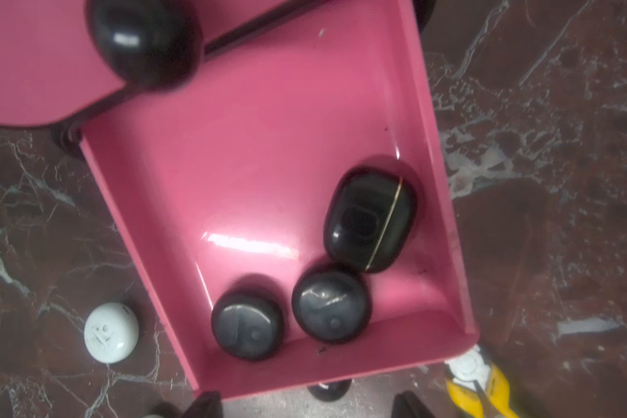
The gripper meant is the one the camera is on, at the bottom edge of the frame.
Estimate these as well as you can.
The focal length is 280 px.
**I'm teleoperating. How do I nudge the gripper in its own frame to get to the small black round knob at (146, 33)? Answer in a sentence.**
The gripper should go 0.042m to the left, 0.101m up and 0.026m forward.

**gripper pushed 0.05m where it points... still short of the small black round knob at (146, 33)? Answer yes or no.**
No

